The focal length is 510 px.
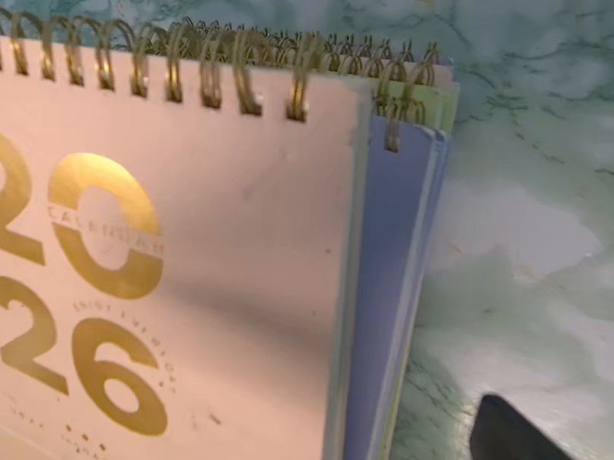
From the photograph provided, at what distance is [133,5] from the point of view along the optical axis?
10.83 inches

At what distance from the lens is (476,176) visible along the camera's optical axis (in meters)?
0.204

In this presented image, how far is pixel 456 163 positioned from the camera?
207mm

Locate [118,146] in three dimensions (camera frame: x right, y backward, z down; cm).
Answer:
(-3.9, -10.0, -1.6)

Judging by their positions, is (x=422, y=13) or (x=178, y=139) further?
(x=422, y=13)

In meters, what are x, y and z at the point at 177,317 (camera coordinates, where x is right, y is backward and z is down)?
(-0.029, -0.116, 0.018)

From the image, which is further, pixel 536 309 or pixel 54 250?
pixel 536 309

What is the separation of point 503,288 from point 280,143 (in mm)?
143

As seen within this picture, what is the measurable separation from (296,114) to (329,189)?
0.043 ft

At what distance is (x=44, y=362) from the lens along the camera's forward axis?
148 millimetres

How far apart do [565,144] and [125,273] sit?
0.500 feet

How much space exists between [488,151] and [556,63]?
0.035 m

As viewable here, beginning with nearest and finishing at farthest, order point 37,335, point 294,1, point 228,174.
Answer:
point 228,174 → point 37,335 → point 294,1

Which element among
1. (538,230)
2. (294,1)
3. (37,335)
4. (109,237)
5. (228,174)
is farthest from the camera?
(294,1)

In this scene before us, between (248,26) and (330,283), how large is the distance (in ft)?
0.587

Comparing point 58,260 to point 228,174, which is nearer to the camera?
point 228,174

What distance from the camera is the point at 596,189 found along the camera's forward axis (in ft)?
0.620

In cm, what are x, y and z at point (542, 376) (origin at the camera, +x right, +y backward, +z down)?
(7.8, -20.5, 4.4)

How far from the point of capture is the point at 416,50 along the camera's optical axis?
207mm

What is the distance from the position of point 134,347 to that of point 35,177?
0.152ft

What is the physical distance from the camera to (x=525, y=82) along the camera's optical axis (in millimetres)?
193

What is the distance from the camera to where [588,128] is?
0.614 feet

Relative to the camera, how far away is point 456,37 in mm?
200
